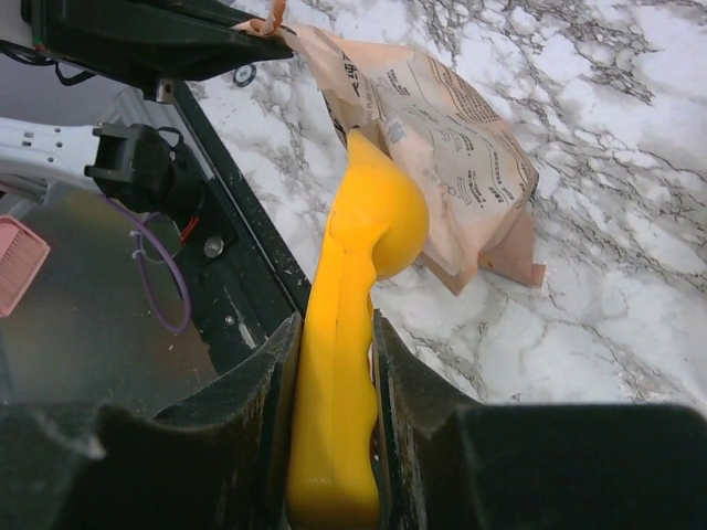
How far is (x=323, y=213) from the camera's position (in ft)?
1.697

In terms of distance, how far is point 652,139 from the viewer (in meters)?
0.396

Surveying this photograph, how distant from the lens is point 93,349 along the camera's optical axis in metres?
0.617

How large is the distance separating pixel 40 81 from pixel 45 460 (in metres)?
0.826

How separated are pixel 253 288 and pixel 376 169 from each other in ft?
1.216

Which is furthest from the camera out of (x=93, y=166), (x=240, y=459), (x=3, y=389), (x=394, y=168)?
(x=3, y=389)

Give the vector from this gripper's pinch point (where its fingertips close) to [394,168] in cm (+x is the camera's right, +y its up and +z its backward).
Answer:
(2.4, 6.6, -5.2)

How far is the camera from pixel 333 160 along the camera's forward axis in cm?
52.9

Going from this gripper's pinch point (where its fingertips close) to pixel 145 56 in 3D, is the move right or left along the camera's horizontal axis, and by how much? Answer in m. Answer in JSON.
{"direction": "left", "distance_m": 0.117}

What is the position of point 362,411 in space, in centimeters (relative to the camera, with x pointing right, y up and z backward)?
(0.2, -3.7, -11.2)

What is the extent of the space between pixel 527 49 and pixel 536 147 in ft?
0.384

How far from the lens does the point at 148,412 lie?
550mm

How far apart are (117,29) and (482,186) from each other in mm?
238

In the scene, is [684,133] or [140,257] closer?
[684,133]

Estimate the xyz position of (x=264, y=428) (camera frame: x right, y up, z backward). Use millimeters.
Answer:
(-17, -29, -78)

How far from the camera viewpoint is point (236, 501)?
0.207 feet

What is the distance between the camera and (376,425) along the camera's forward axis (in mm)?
113

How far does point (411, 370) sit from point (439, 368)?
1.135ft

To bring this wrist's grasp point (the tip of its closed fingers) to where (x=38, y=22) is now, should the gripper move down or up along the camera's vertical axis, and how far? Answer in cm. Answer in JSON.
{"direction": "up", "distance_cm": 13.9}

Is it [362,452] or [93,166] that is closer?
[362,452]

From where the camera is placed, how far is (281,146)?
1.859ft

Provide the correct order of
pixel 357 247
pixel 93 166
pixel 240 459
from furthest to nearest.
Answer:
1. pixel 93 166
2. pixel 357 247
3. pixel 240 459

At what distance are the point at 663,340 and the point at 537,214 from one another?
0.152 m

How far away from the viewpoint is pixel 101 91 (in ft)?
2.327

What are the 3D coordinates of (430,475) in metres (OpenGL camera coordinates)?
(0.009, -0.025, -0.051)

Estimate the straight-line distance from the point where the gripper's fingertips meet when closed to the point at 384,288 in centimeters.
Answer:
31.9
